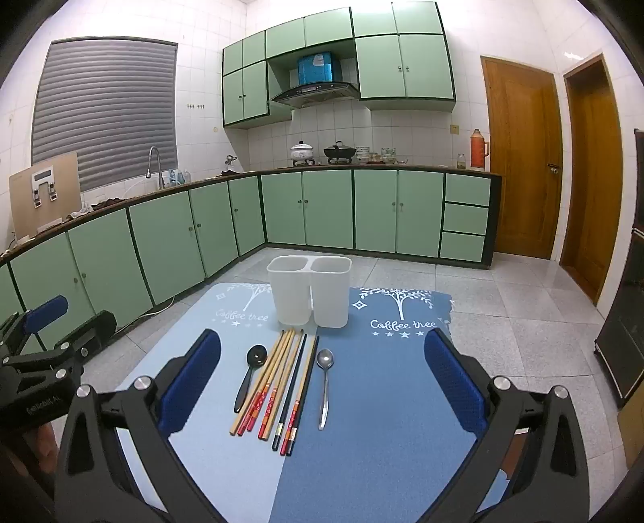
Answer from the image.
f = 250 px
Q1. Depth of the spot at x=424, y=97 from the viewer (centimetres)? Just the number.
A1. 148.5

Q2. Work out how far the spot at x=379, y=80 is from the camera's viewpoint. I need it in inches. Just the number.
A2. 61.3

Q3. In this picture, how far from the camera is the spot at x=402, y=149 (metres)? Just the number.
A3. 2.114

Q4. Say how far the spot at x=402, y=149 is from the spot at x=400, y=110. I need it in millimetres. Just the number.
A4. 408

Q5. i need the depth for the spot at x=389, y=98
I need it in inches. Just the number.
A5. 63.6

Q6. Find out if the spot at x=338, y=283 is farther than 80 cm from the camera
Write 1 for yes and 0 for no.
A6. 0

